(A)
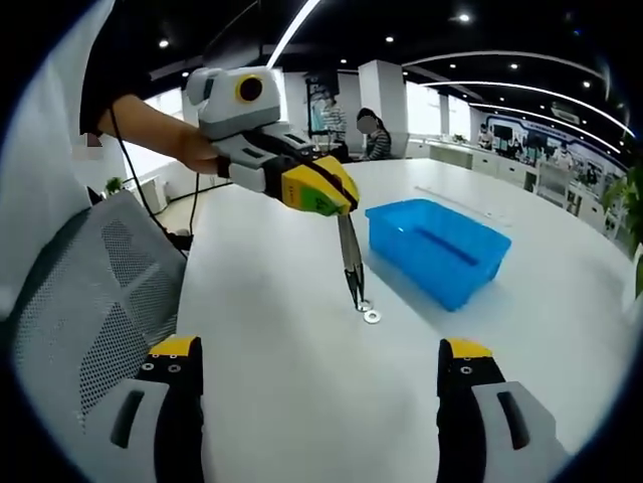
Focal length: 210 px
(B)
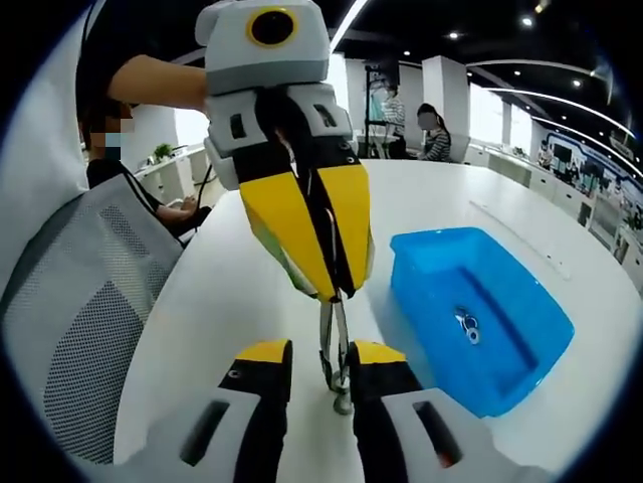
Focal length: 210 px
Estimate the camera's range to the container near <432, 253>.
0.195 m
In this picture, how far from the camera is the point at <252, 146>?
0.078 m
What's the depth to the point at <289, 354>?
0.093 m
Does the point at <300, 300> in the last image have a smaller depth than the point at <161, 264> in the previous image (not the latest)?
yep
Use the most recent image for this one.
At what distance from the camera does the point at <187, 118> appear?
3.330 m
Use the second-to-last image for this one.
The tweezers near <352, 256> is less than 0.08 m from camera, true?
nope
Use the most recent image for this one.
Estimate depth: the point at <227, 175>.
0.085 m
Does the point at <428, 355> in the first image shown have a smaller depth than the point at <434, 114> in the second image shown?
yep
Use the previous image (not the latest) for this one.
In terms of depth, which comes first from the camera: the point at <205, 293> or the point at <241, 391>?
the point at <241, 391>
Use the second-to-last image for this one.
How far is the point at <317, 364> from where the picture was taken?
0.147 m
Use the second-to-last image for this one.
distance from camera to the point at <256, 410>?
0.112 m
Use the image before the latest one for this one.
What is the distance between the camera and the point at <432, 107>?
4.401 m
